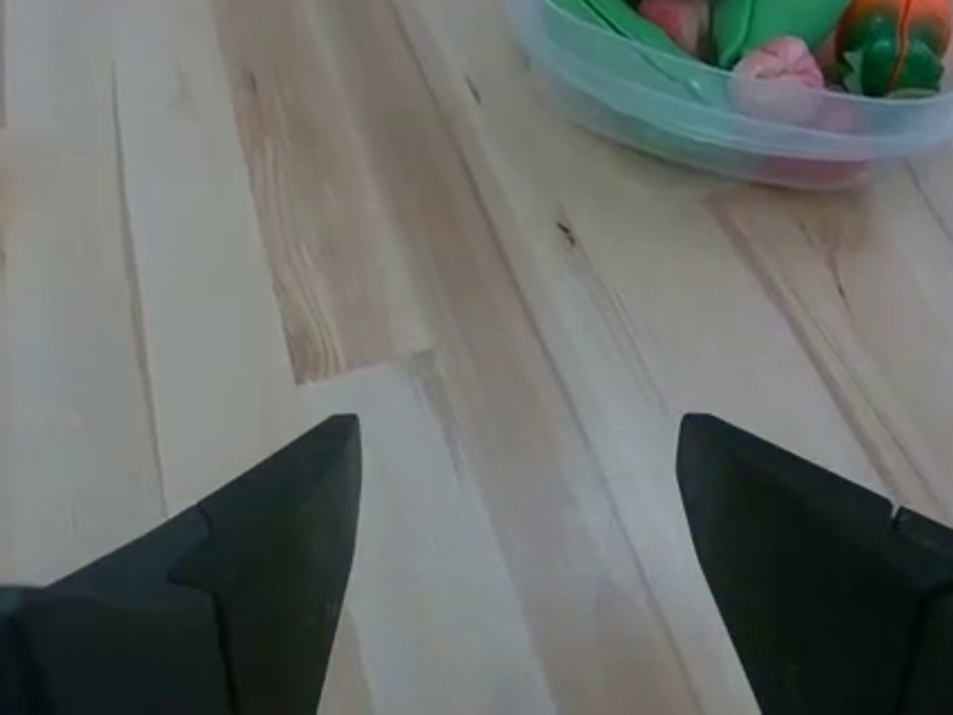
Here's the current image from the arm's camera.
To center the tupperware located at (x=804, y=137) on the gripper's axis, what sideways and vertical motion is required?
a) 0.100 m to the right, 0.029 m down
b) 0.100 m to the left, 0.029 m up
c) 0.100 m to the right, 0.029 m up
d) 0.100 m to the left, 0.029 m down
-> c
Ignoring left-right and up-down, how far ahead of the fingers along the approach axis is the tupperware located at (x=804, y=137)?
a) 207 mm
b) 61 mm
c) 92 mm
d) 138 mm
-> d
